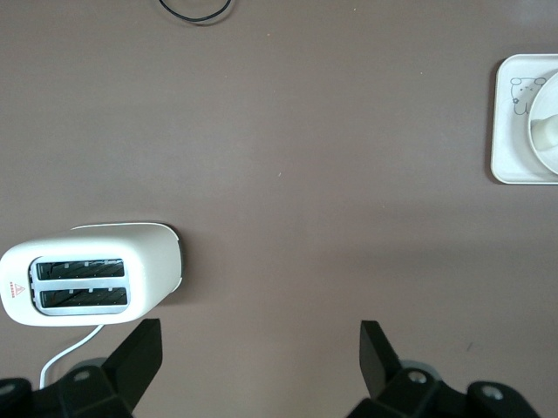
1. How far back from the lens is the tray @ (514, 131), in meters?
0.589
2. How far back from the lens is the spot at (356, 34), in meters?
0.586
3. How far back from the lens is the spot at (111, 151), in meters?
0.616
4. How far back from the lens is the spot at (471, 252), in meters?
0.617
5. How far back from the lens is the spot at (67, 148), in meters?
0.617
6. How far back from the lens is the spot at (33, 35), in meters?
0.599
